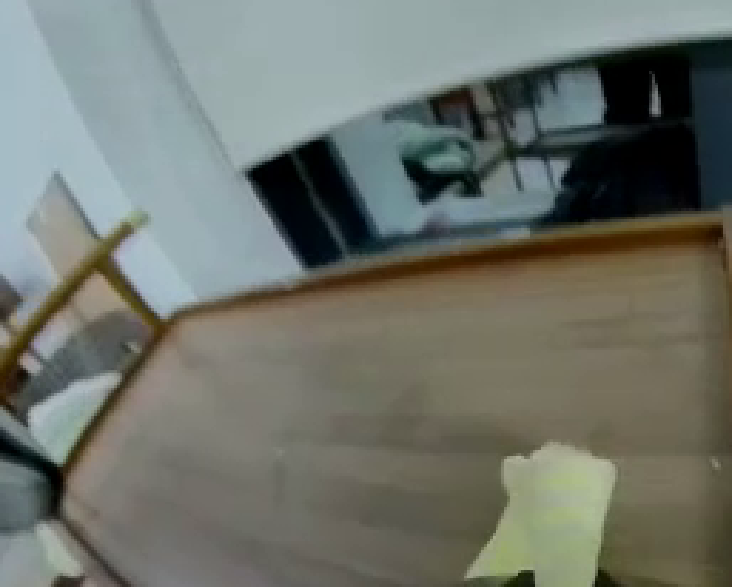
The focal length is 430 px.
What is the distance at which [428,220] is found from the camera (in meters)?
1.268

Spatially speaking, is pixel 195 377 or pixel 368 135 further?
pixel 368 135

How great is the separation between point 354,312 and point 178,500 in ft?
0.608

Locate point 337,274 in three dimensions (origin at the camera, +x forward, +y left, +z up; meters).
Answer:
(0.389, 0.024, 0.016)

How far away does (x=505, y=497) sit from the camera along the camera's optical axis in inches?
6.00

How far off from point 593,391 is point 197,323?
1.583 ft

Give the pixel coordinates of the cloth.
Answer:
[548,554]

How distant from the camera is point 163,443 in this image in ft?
1.233

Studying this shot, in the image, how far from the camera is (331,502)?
0.688ft

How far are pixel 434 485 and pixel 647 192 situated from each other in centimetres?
51.5

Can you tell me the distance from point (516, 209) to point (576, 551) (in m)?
1.048

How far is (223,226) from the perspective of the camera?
971mm

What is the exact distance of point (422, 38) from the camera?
54.1cm

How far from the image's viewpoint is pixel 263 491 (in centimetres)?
25.0

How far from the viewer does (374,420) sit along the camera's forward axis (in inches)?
9.35

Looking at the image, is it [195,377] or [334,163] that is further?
[334,163]

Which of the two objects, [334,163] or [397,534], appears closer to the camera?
[397,534]

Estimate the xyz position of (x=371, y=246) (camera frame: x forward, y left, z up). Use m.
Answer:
(1.182, -0.012, 0.123)
